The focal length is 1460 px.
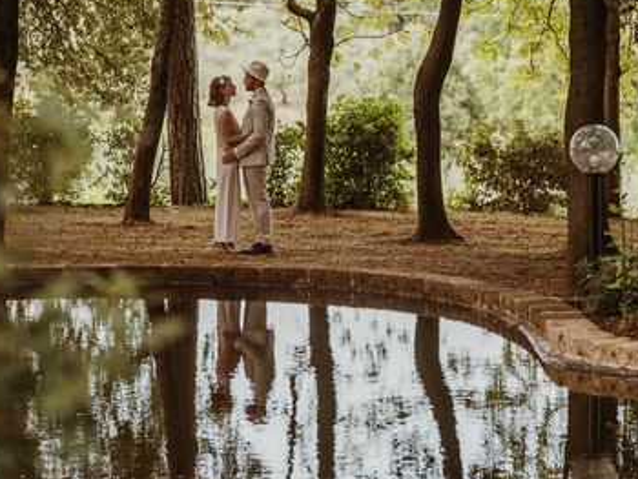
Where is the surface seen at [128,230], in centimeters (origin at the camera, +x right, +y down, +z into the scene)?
(-226, -11, 1728)

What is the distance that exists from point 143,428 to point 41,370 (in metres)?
5.94

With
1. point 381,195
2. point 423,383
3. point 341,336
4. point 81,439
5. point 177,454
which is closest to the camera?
point 81,439

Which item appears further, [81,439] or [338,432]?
[338,432]

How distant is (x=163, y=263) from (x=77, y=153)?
12397 mm

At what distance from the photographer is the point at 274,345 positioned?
399 inches

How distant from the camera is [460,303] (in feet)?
40.4

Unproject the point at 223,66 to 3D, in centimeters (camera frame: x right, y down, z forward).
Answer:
(-366, -663, 5561)

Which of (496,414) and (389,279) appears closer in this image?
(496,414)

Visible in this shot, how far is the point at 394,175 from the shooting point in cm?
2214

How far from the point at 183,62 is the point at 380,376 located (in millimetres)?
15289

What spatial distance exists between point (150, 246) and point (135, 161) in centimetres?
275

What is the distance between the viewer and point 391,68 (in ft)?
163

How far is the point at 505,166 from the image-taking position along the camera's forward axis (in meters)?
22.3

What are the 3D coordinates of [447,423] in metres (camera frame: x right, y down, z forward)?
(0.67, 0.95, 7.66)

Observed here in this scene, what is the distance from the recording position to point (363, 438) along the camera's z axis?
23.7 feet

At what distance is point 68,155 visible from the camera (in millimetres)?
1481

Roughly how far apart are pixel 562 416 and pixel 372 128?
1413 centimetres

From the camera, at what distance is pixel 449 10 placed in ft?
51.4

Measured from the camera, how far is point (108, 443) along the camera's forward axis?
698 cm

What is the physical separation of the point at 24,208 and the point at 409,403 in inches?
263

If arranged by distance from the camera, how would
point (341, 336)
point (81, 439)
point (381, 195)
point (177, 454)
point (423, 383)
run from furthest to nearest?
1. point (381, 195)
2. point (341, 336)
3. point (423, 383)
4. point (177, 454)
5. point (81, 439)

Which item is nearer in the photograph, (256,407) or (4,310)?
(4,310)
